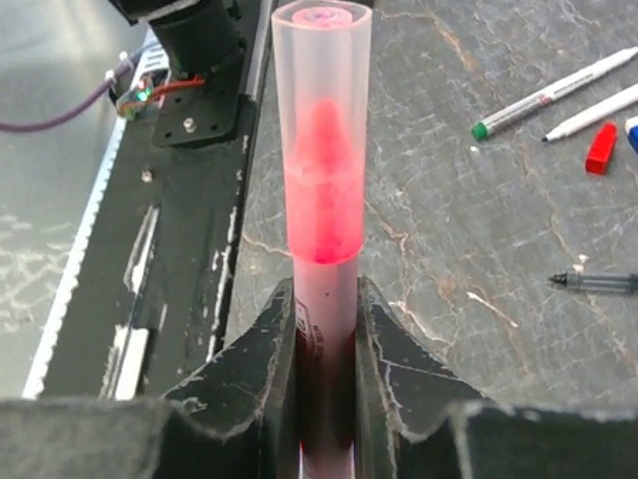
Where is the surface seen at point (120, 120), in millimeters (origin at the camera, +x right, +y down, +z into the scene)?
(-171, -103, 529)

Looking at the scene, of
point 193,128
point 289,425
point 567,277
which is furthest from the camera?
point 193,128

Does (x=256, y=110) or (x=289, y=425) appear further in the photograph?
(x=256, y=110)

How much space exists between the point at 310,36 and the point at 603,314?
290 millimetres

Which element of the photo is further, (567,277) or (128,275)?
(128,275)

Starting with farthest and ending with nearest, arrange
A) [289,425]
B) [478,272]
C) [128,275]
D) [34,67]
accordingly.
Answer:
1. [34,67]
2. [128,275]
3. [478,272]
4. [289,425]

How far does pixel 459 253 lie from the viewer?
36.3 centimetres

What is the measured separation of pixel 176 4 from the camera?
0.453 metres

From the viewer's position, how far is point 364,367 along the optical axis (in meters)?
0.095

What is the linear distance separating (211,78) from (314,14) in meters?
0.451

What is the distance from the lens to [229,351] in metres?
0.099

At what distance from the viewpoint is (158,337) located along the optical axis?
39.2 cm

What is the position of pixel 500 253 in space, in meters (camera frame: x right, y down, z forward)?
(0.106, 0.008, 0.355)

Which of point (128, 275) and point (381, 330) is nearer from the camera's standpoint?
point (381, 330)

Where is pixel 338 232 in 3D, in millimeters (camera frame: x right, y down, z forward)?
(3, -1, 97)

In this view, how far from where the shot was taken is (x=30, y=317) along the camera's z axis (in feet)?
1.406

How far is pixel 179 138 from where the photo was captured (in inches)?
18.99

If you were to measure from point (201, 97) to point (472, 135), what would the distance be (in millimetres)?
225

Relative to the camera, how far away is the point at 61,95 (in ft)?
1.897

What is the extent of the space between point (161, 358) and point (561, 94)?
31.2cm

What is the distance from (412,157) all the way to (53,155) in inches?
12.29

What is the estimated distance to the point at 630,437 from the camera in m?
0.033

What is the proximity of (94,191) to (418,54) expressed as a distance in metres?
0.275
